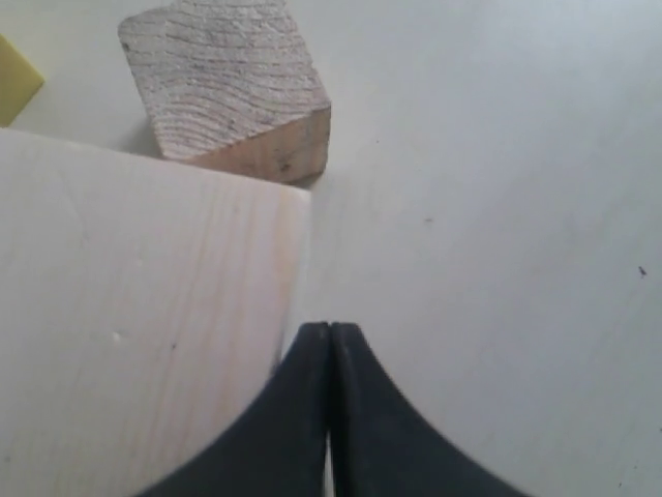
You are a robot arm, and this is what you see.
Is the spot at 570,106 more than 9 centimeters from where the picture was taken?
Yep.
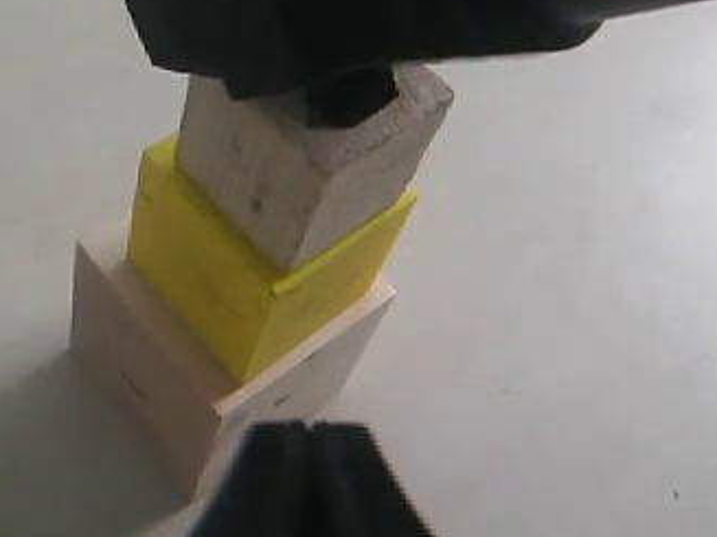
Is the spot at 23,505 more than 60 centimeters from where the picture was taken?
Nope.
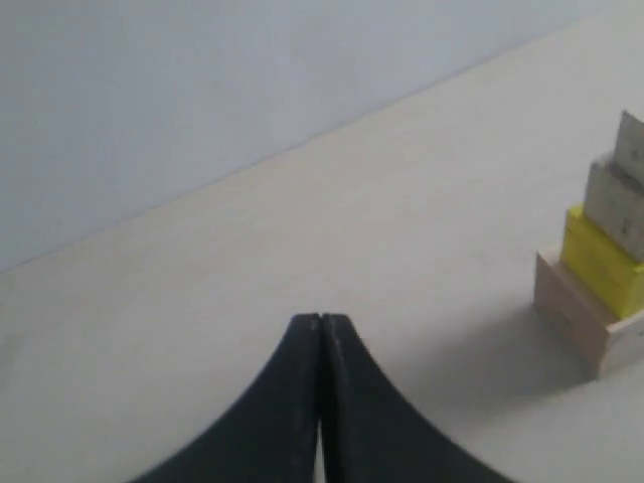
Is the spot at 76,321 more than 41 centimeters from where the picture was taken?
Yep.
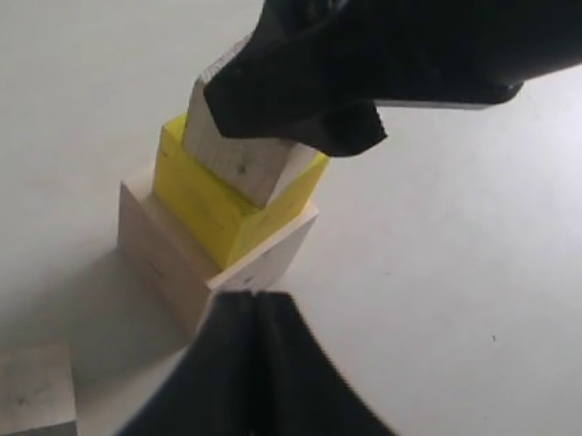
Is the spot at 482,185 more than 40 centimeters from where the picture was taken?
Yep.
